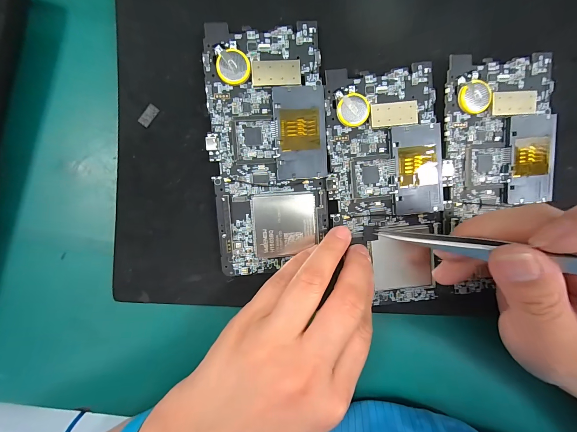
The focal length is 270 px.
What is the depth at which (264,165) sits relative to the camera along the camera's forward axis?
6.88 inches

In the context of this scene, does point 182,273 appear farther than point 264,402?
Yes

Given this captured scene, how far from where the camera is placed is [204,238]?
0.184 m

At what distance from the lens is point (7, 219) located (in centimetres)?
18.7

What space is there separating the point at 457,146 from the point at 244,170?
0.140m

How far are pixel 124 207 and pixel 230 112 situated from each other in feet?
0.310

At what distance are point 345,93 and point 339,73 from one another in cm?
1.3

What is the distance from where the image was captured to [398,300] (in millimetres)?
187

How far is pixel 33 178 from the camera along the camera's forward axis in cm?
18.8

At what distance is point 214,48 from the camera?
16.3 centimetres

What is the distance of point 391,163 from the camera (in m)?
0.178

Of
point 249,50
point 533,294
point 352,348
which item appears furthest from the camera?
point 249,50

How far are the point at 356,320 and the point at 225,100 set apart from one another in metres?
0.148

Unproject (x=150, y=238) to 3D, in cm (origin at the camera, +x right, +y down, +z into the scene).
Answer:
(-9.3, 1.5, 18.0)

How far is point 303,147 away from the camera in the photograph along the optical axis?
0.568 ft

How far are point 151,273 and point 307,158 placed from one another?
129mm

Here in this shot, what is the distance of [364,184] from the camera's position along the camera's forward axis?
0.179 metres

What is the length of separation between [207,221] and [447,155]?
167 millimetres

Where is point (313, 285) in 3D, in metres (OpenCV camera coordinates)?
(0.013, 0.036, 0.138)

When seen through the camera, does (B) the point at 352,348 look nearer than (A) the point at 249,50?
Yes

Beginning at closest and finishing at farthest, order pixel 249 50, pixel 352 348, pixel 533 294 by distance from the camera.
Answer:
pixel 533 294 → pixel 352 348 → pixel 249 50

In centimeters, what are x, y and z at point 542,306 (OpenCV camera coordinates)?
(10.8, 3.8, 11.4)

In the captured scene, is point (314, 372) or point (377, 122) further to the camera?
point (377, 122)
